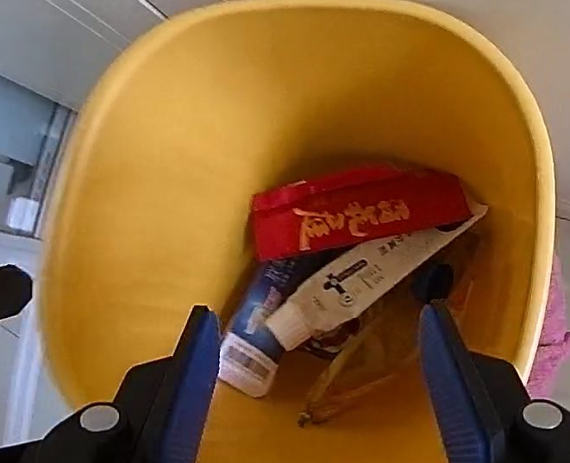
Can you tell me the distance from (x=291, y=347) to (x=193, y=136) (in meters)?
0.140

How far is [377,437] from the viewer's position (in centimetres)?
26.2

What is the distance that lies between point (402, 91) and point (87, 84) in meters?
0.408

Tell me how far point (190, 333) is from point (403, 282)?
0.834 feet

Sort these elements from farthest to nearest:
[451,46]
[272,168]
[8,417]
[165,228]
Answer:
[8,417] → [272,168] → [165,228] → [451,46]

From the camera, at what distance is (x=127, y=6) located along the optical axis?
0.934 ft

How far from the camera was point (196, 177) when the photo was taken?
0.322 m

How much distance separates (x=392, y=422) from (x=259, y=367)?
9.1 centimetres

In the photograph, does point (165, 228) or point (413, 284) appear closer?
point (165, 228)

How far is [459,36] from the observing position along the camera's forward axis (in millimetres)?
181

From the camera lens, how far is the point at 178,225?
320 mm

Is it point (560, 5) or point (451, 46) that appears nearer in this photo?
point (560, 5)

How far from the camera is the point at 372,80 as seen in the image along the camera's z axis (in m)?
0.264

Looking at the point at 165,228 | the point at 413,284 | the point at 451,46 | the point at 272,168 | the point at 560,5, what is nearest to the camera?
the point at 560,5

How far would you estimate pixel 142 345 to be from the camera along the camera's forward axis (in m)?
0.290

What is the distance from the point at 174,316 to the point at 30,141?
660 mm

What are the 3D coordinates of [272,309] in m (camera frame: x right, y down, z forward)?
(-0.008, 0.051, 0.347)

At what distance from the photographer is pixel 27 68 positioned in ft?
1.787

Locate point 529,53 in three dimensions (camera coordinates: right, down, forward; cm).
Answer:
(10.5, -7.6, 20.1)

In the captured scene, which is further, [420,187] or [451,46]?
[420,187]

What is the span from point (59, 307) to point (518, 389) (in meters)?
0.213

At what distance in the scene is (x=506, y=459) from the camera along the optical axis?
0.237 ft

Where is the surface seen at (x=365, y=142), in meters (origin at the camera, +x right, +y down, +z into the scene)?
(0.054, -0.060, 0.351)
